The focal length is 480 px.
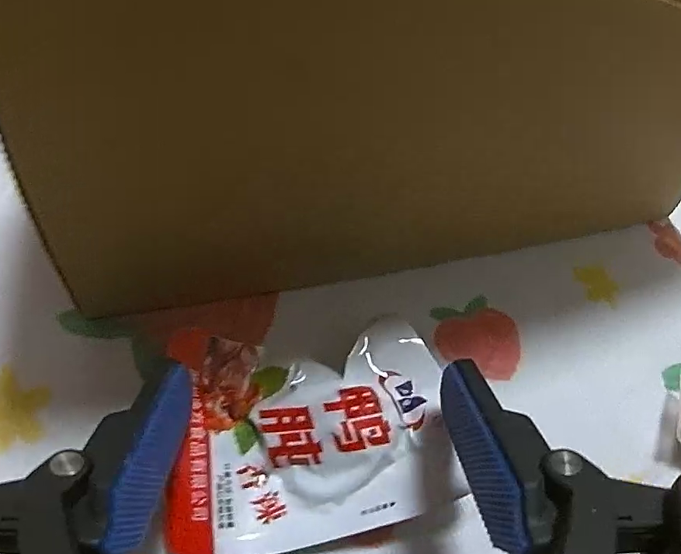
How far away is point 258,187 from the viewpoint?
12.6 centimetres

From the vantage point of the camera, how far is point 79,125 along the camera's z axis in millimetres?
93

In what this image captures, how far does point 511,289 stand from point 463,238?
0.102 ft

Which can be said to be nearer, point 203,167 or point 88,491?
point 88,491

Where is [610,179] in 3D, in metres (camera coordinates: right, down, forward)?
(0.116, -0.039, 0.177)

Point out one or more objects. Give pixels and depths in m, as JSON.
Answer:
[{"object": "tabletop", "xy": [596, 265], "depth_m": 0.201}]

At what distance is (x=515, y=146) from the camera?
0.465 feet

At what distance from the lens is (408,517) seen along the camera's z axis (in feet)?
0.38

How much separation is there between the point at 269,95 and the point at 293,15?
0.068 ft

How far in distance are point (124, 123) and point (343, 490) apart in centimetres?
10.4

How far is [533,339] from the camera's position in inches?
6.76

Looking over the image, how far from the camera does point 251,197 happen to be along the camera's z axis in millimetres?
128

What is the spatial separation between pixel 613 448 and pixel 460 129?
124 millimetres

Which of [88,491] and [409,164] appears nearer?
[88,491]

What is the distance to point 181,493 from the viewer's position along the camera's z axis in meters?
0.11

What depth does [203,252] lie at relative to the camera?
0.462 feet

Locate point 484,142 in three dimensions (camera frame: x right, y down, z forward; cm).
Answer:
(4.4, -4.0, 13.6)

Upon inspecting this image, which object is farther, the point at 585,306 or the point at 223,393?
the point at 585,306
